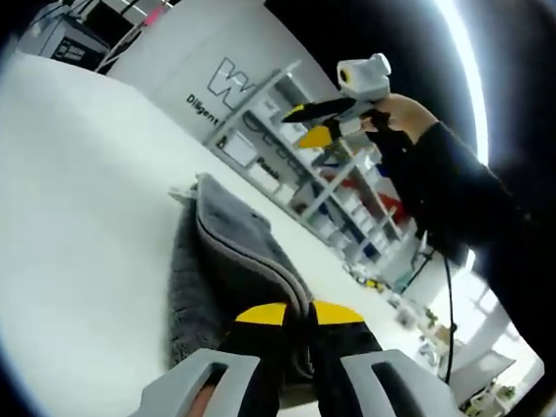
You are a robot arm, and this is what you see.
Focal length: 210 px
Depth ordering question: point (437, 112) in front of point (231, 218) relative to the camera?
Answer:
no
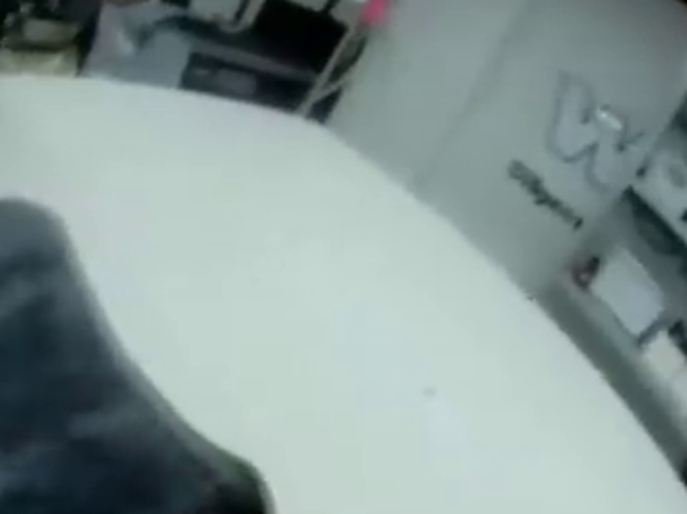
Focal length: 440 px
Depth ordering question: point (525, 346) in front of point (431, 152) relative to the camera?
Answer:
yes
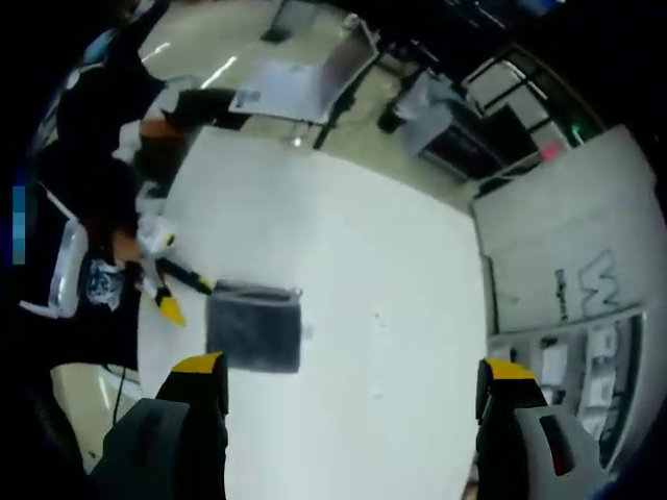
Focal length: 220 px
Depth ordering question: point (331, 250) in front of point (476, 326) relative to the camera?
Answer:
yes
